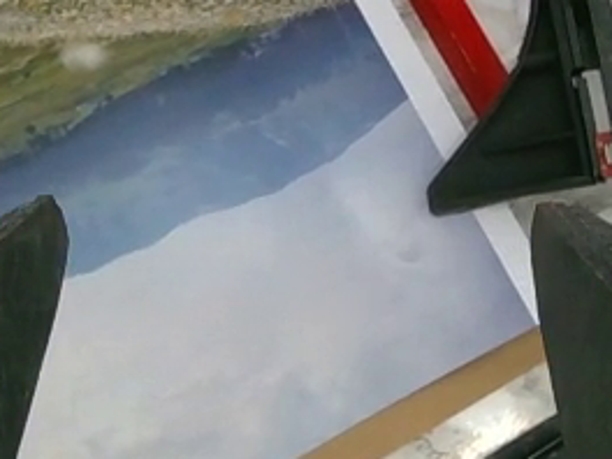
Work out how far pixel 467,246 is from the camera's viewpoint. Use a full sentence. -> Relative to the camera, pixel 467,246 sits at a depth of 0.485 metres.
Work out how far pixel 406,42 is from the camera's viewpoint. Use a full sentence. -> Relative to the camera, pixel 406,42 sits at a depth of 0.506 metres.
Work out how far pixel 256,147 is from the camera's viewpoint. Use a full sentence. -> Relative to the camera, pixel 256,147 sits at a depth of 0.461 metres.
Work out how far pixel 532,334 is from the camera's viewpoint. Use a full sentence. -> Relative to the camera, pixel 532,334 sits at a depth of 0.483 metres.
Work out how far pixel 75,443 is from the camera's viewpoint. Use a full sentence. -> Relative to the camera, pixel 75,443 sits at a depth of 0.403 metres.
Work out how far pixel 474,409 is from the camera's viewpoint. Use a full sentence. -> Relative to the camera, pixel 474,409 sits at a depth of 0.466 metres.
